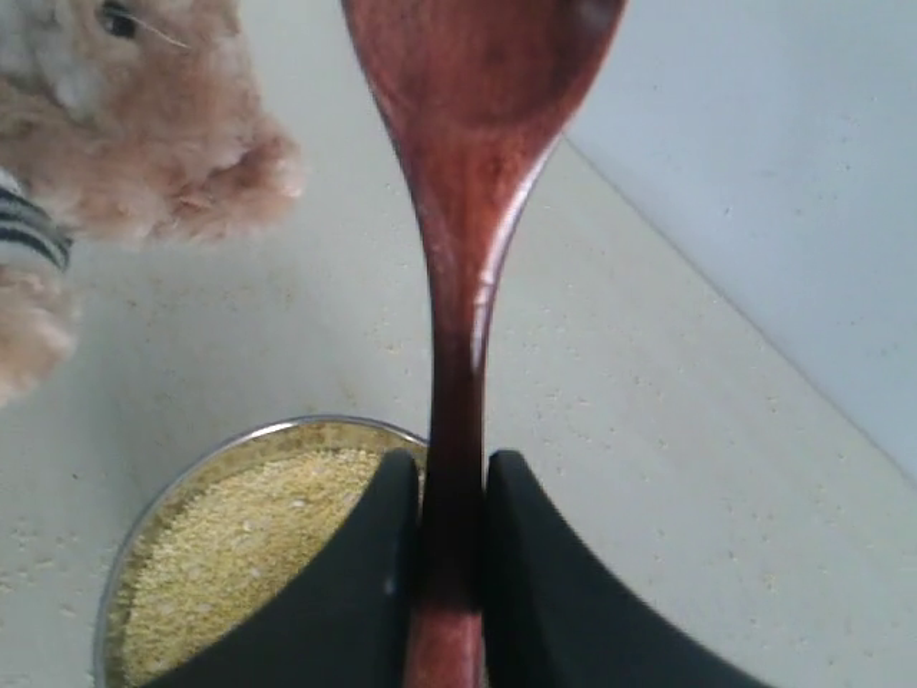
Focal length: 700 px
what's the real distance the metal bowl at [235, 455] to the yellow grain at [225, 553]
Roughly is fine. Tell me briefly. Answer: About 3 cm.
